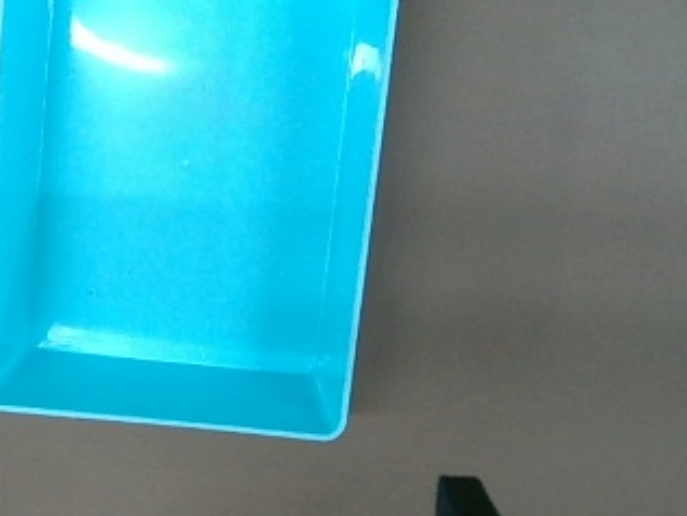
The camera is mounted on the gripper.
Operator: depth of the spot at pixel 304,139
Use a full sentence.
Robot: In camera coordinates, the spot at pixel 304,139 has a depth of 24.2 inches.
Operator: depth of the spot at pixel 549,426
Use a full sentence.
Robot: In camera coordinates, the spot at pixel 549,426 has a depth of 26.8 inches.
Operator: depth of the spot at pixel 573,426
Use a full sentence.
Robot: In camera coordinates, the spot at pixel 573,426 has a depth of 26.9 inches.
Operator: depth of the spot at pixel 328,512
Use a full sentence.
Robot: In camera coordinates, the spot at pixel 328,512 has a depth of 26.4 inches.
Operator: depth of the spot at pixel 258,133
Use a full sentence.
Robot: In camera coordinates, the spot at pixel 258,133 has a depth of 24.0 inches.
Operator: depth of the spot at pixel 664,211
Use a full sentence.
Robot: In camera coordinates, the spot at pixel 664,211 has a depth of 26.1 inches.
